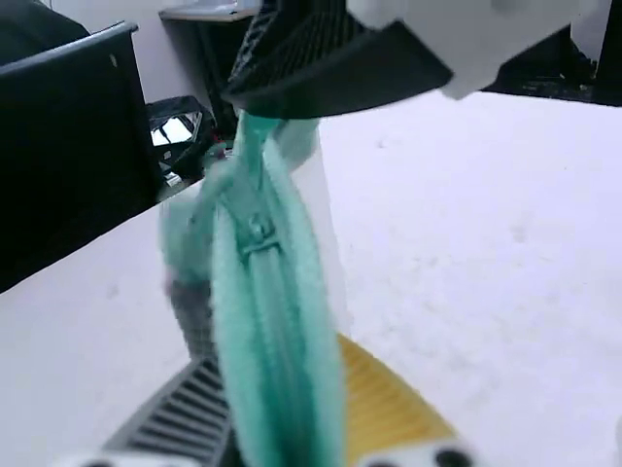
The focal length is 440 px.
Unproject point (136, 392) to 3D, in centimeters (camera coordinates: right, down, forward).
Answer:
(-12.2, 11.0, 31.0)

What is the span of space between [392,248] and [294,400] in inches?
12.14

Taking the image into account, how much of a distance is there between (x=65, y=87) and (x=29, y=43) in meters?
0.16

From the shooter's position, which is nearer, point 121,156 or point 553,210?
point 553,210

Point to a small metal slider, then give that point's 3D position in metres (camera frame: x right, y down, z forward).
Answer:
[258, 229], at (-0.013, -0.002, 0.106)

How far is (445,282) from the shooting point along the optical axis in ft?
1.13

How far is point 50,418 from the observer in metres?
0.31

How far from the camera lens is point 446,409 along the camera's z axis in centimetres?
26.0

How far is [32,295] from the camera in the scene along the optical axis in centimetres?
42.5

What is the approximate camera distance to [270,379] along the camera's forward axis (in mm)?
93

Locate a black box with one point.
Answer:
(68, 147)

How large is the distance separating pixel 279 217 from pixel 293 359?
0.03 m

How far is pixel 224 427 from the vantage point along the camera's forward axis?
0.09 meters

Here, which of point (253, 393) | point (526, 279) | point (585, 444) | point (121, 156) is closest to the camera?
point (253, 393)

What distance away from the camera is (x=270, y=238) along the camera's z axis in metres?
0.10

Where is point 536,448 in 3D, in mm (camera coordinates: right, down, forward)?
(121, 113, 235)

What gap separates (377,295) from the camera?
1.133 ft

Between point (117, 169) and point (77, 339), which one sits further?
point (117, 169)

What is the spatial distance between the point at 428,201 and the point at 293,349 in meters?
0.37
